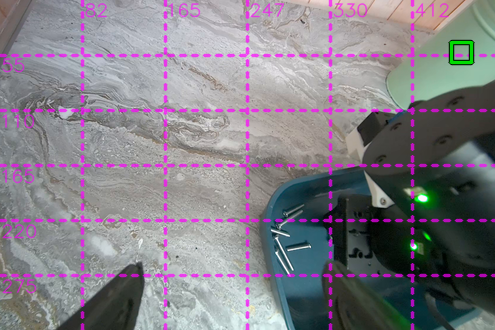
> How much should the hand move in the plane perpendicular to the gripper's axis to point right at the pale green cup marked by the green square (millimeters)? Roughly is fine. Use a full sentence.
To line the gripper up with the pale green cup marked by the green square, it should move 318 millimetres to the right and 84 millimetres up.
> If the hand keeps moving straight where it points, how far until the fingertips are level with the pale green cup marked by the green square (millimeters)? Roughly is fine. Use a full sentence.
Only counting the approach direction, the pale green cup marked by the green square is forward of the fingertip plane by 246 millimetres.
